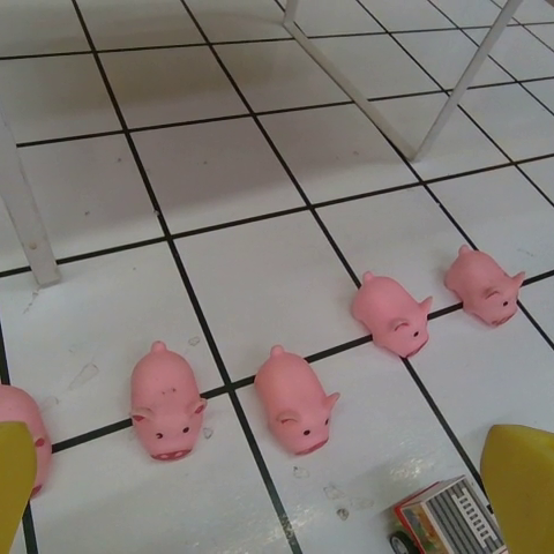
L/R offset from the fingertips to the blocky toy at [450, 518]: right 0.077 metres
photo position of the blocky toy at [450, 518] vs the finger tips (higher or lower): lower
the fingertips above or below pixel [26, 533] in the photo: above
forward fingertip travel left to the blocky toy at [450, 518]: 0.049 metres
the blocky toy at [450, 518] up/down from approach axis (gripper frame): down 0.091 metres
